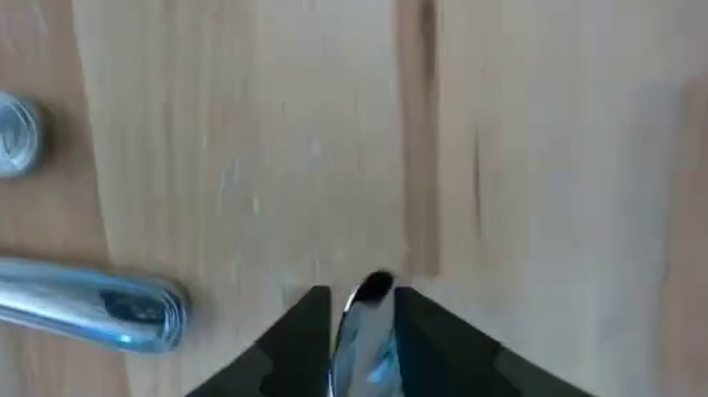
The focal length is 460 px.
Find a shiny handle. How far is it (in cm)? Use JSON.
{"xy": [114, 311], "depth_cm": 12.3}
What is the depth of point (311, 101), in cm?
11.8
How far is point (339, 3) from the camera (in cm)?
11.4
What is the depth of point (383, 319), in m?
0.115
